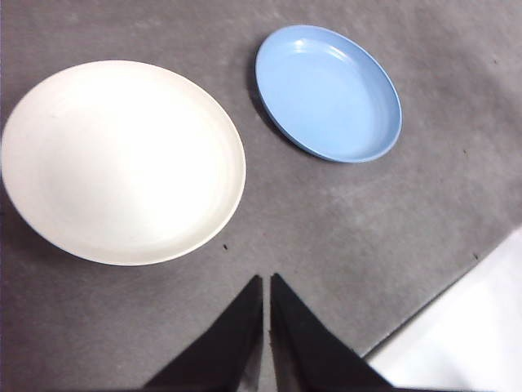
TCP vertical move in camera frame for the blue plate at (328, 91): up
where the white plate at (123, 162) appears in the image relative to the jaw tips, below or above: above
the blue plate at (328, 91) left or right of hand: right
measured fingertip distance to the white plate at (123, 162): 26.4 cm
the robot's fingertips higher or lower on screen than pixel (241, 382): higher
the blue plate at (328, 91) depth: 48.3 cm
